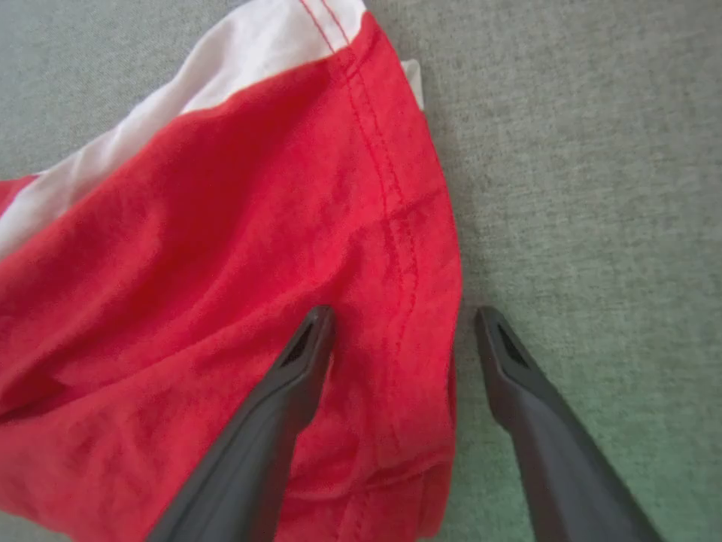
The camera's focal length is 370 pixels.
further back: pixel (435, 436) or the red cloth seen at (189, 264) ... the red cloth seen at (189, 264)
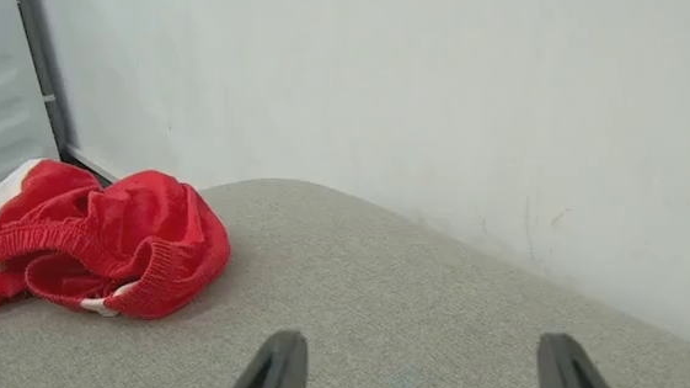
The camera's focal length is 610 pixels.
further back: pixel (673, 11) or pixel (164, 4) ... pixel (164, 4)
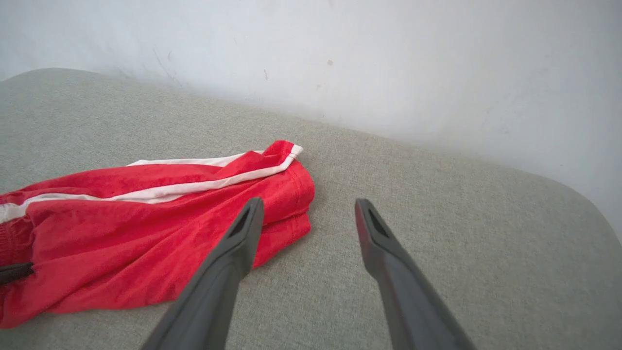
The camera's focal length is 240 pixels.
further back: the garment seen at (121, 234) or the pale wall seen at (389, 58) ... the pale wall
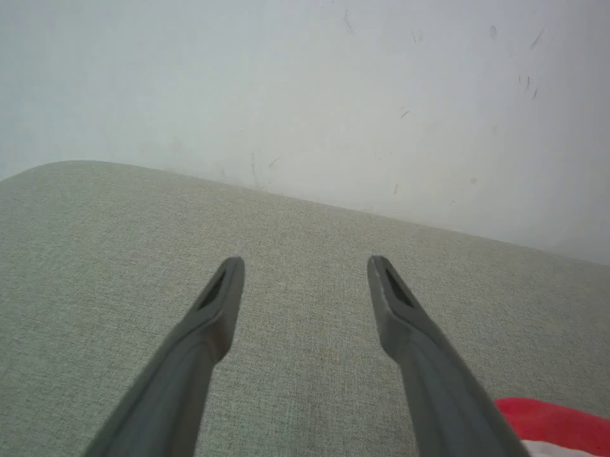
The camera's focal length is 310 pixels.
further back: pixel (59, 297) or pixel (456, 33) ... pixel (456, 33)
